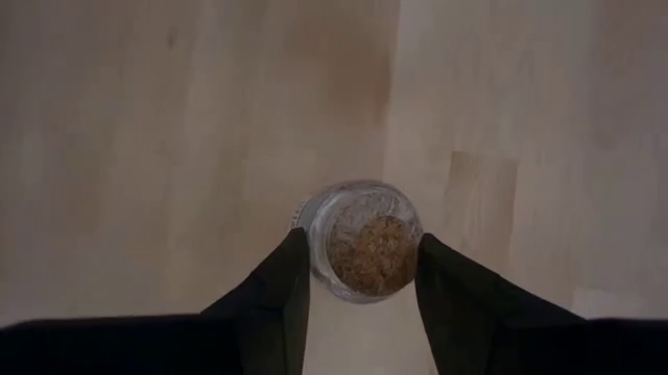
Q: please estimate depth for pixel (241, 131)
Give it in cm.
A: about 21 centimeters
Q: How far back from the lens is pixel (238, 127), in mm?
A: about 212 millimeters
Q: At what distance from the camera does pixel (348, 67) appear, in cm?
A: about 21 centimeters
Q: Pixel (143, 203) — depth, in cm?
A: about 21 centimeters
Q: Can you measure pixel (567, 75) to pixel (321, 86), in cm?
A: about 16 centimeters
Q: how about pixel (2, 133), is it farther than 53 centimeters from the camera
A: no
